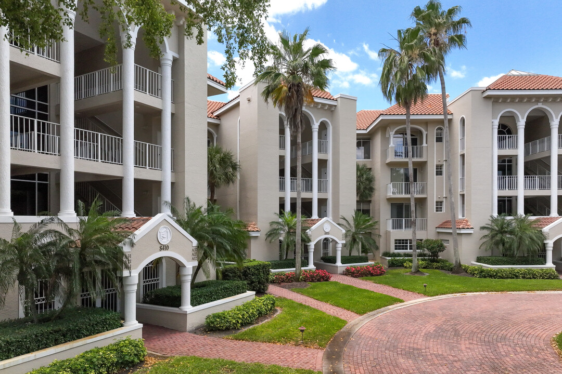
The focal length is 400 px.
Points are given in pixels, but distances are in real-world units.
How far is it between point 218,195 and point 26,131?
15.1 meters

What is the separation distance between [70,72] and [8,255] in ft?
22.5

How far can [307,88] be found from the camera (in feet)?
69.2

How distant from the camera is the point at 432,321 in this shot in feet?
48.8

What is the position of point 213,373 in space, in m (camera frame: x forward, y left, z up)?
(9.44, 1.61, -4.45)

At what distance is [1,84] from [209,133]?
19.3 meters

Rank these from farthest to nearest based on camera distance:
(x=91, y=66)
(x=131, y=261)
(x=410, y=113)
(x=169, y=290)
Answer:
(x=410, y=113)
(x=91, y=66)
(x=169, y=290)
(x=131, y=261)

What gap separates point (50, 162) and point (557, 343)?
16.9 m

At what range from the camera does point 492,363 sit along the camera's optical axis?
1070 centimetres

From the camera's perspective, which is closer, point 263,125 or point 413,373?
point 413,373

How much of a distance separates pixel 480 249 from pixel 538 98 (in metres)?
11.3

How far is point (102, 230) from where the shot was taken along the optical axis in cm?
1067

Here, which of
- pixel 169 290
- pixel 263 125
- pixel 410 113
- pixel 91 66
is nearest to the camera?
pixel 169 290

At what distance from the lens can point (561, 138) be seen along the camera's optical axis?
2861 centimetres

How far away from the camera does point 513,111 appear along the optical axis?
28.0 meters

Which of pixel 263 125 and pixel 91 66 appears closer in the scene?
pixel 91 66

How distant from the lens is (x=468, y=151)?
28.4 metres

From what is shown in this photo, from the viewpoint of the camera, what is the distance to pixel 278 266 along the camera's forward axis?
23.9 meters

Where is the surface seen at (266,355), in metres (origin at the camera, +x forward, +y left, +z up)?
(11.03, 0.41, -4.71)

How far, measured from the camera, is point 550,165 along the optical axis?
29109mm

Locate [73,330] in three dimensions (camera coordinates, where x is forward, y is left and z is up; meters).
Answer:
(10.05, 5.28, -3.66)

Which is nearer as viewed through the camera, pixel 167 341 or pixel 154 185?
pixel 167 341

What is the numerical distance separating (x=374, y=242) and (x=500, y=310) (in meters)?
12.4
